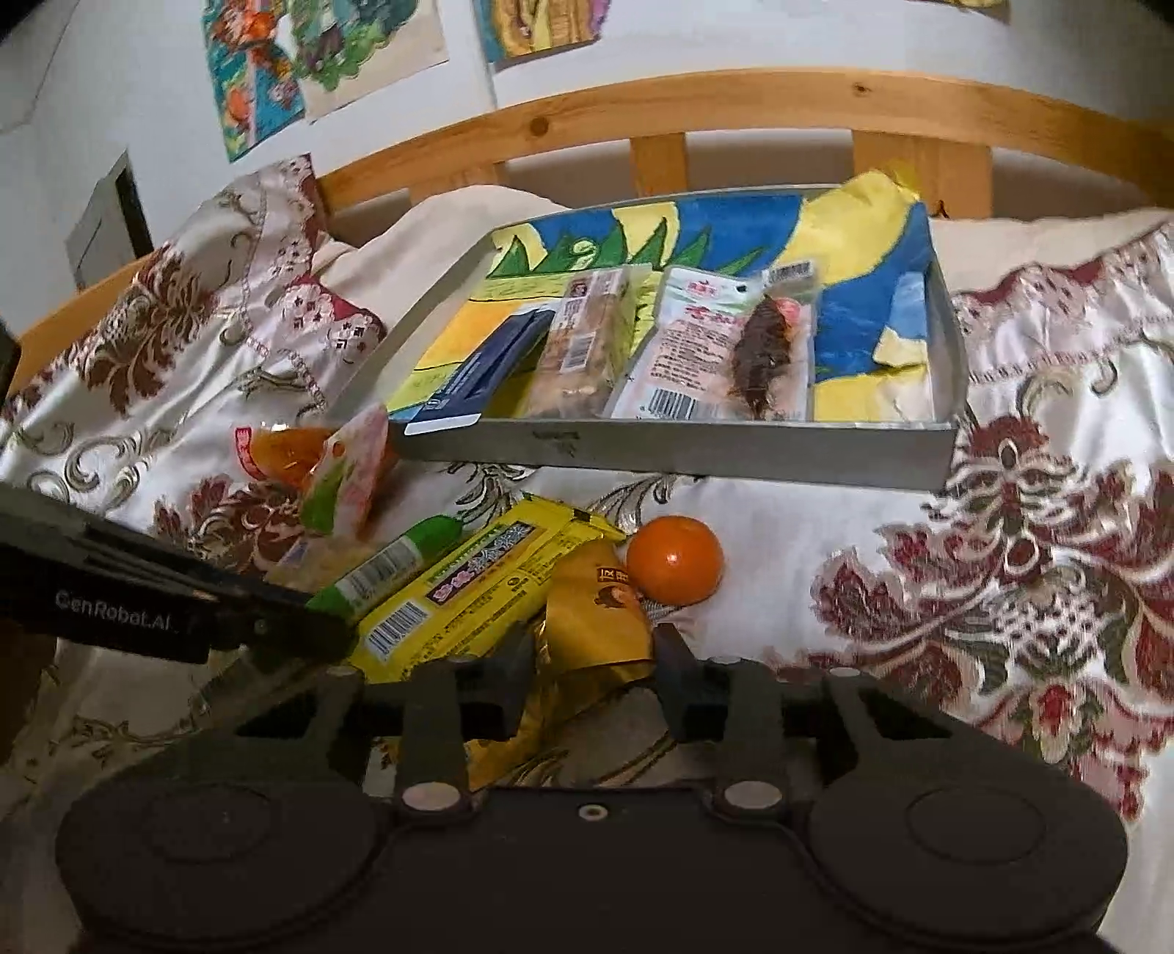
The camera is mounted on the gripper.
Depth estimate for the orange at pixel 676,560, please. (Unit: inches)
Answer: 7.0
How wide is the orange at pixel 676,560 from the gripper's point of view? (Unit: inches)
Answer: 1.3
Could you estimate how far the gold wrapper at pixel 595,624 is from the camera? (Unit: inches)
Answer: 6.1
